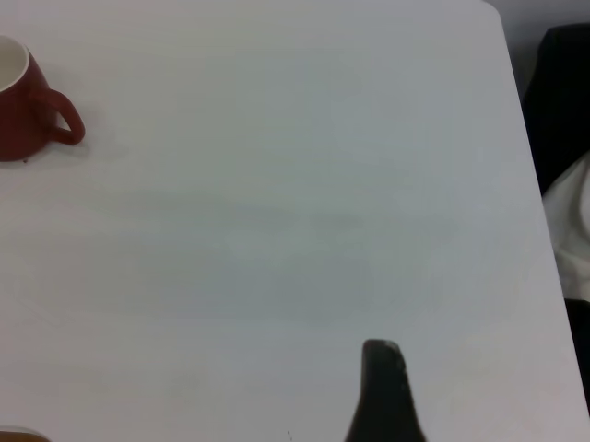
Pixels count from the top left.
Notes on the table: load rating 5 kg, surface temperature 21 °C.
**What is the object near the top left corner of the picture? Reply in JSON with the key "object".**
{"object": "dark red cup"}

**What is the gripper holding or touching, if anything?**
Nothing that can be seen

**Pixel (522, 179) or pixel (323, 381): which one is farther away from the camera?**
pixel (522, 179)

**Is pixel (347, 410) less than 100 centimeters away from where the picture was taken? Answer yes or no.**
yes

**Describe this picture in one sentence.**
A mostly empty white tabletop is seen from above, with a dark red cup at the upper left, a blurry dark gripper finger at the bottom, and dark and white items beyond the table's right edge.

**How far is the red cup seen at (27, 114) from where the picture was taken? Give it in centimeters. Just the number.**
49.3

**camera to pixel (529, 254) distance pls
Give it in centimeters. Just the number.**
53.4

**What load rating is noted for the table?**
5 kg

